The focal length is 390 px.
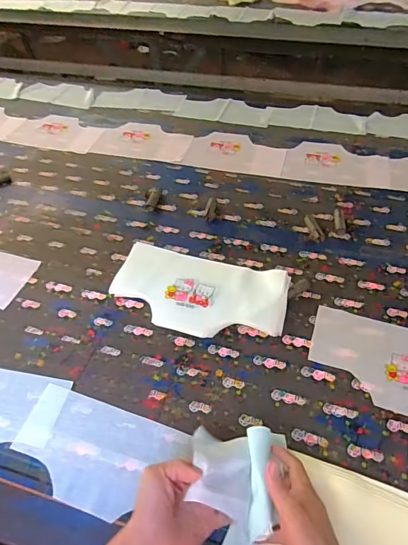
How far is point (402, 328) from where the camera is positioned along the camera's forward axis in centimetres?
66.1

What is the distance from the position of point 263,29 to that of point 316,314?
5.307 feet

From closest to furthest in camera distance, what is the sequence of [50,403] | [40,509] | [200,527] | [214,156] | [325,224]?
[200,527]
[40,509]
[50,403]
[325,224]
[214,156]

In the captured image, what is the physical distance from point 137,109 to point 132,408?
0.96 metres

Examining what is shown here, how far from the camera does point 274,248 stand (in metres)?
0.81

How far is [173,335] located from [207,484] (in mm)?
283

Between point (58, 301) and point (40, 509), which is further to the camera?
point (58, 301)

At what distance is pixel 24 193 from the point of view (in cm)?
96.9

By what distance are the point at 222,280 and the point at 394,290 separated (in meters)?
0.32

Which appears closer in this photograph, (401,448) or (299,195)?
(401,448)

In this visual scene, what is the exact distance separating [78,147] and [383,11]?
4.617 feet

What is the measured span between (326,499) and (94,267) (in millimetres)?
558

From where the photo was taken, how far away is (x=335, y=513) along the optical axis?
47.0cm

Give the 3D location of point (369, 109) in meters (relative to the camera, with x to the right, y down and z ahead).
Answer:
(0.495, -0.486, 1.179)

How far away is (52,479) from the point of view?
0.54 meters

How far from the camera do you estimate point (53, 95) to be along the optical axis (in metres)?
1.32

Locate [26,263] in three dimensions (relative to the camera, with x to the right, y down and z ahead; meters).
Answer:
(-0.361, -0.018, 0.803)

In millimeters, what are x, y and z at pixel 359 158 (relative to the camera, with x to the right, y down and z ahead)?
(386, -283, 979)

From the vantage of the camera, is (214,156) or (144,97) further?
(144,97)

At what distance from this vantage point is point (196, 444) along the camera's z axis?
463mm

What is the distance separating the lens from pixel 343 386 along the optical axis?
1.979 feet

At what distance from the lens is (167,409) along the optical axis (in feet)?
1.94

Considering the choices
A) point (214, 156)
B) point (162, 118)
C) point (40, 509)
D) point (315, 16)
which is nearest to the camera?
point (40, 509)
